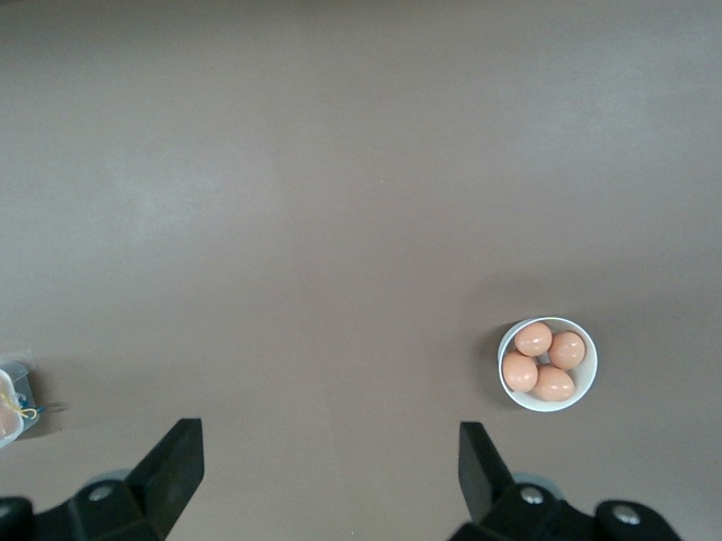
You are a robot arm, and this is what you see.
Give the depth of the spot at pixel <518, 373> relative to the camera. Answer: 20 in
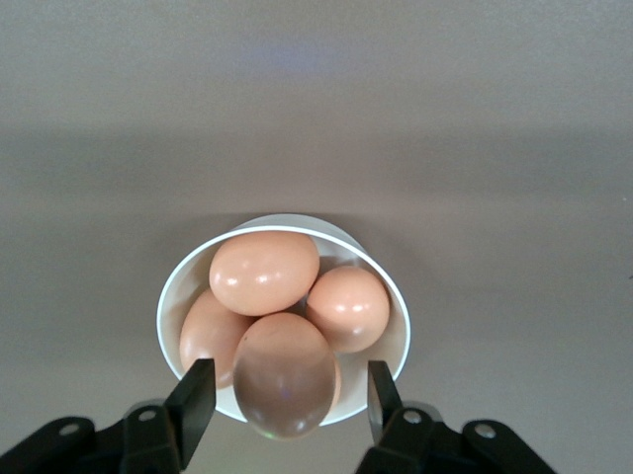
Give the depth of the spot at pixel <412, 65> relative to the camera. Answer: 7 in
